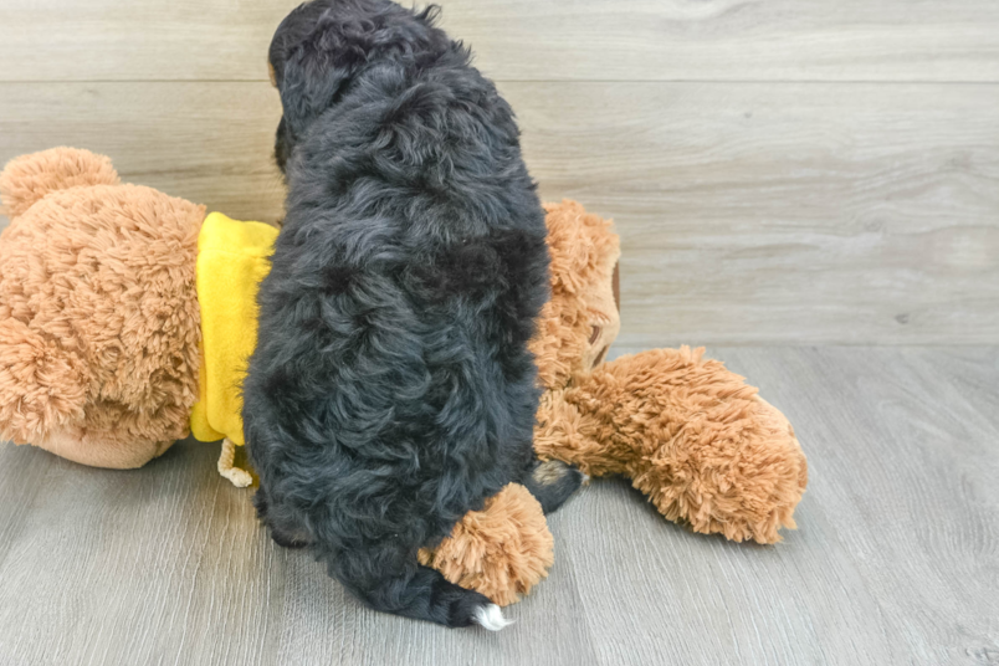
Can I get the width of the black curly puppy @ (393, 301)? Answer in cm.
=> around 12.9 cm
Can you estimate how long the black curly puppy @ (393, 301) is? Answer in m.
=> around 0.275 m
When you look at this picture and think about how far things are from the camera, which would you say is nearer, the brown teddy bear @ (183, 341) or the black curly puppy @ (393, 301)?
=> the black curly puppy
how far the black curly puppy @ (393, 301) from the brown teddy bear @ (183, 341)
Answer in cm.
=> around 14.0 cm
